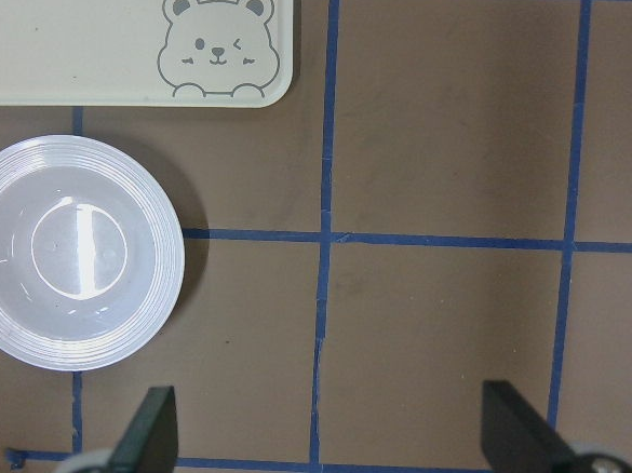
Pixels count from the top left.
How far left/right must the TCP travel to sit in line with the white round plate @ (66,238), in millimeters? left: 230
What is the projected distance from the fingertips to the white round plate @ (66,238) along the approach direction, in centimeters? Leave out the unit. 33.3
